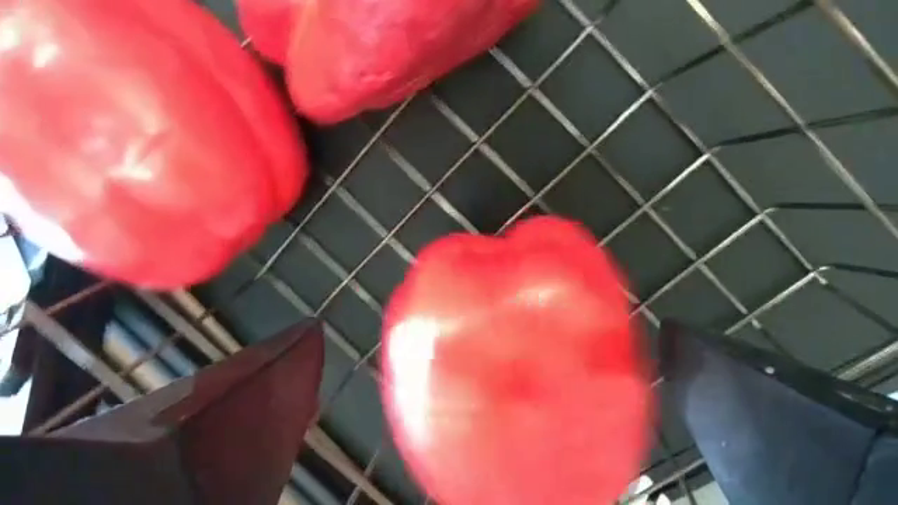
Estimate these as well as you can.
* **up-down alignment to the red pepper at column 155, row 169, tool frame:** up: 3.7 centimetres
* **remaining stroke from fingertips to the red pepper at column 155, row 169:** 2.0 centimetres
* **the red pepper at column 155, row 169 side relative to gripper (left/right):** left
